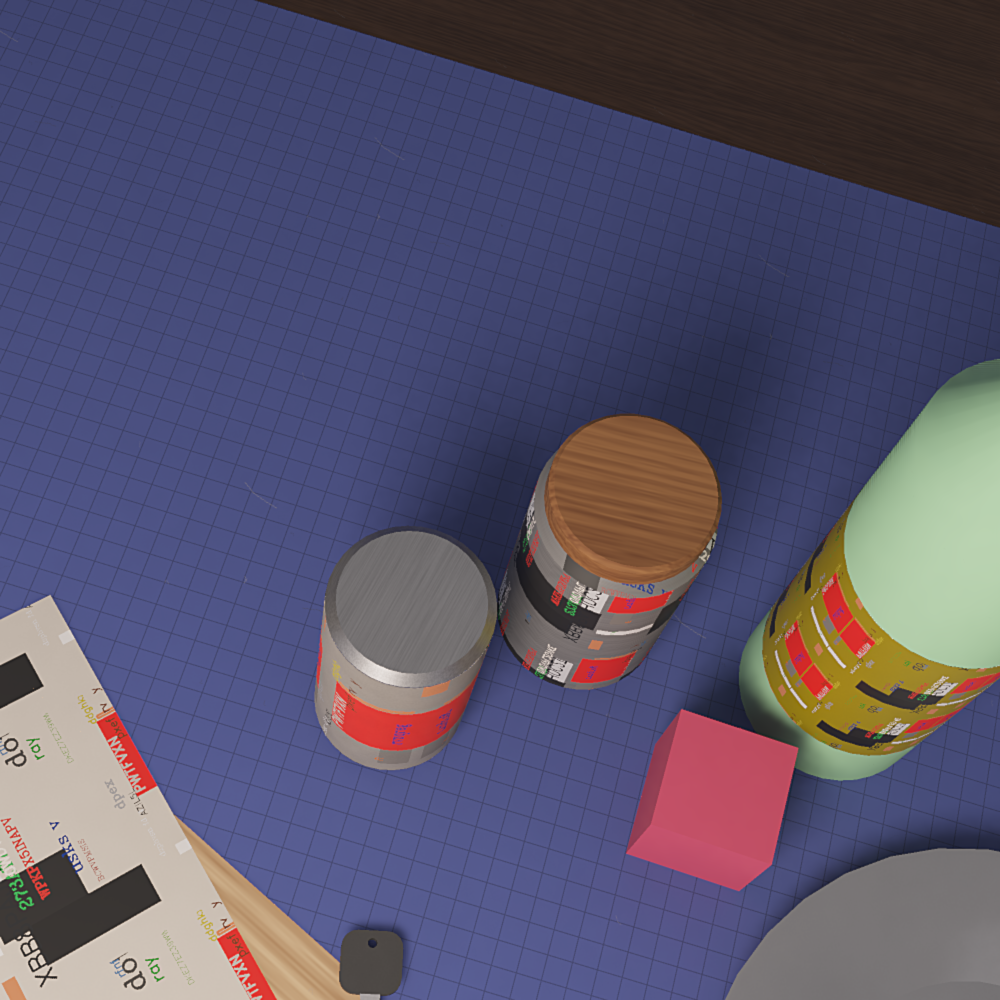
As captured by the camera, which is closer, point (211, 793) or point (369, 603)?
point (369, 603)

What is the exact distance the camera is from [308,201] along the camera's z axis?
2.835 feet

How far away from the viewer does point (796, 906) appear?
0.727 m

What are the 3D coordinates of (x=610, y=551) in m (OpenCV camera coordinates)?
(0.042, 0.020, 0.652)

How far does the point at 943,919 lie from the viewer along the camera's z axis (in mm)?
740

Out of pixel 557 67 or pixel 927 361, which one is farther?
pixel 557 67

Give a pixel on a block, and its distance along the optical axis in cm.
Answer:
[713, 801], 70.7 cm

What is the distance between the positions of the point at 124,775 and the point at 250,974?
100 mm

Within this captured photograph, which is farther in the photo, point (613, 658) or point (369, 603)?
point (613, 658)

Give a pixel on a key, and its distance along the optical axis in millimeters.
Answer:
(371,964), 709 millimeters

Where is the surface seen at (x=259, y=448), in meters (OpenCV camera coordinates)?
(-0.113, -0.024, 0.804)

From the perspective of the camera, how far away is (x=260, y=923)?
0.713m

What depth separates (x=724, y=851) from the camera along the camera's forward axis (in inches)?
27.66

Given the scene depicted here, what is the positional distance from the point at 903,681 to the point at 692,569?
9.1cm

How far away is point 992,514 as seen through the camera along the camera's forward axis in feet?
1.822

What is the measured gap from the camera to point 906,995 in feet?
2.403

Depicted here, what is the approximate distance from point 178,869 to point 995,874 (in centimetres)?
35.1

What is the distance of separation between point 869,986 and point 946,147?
1.241 meters

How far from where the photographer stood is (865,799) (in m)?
0.771
